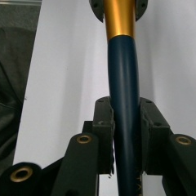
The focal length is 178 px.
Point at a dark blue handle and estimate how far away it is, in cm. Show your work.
Location: (124, 82)
Opposite edges: (110, 98), (139, 97)
Apparent size = sqrt((139 - 110)^2 + (98 - 97)^2) = 29 px
Actual size: about 1.5 cm
Distance = focal length * actual size / apparent size = 178 * 1.5 / 29 = 9.2 cm
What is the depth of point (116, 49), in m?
0.09
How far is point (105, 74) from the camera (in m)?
0.21
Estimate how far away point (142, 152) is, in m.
0.08
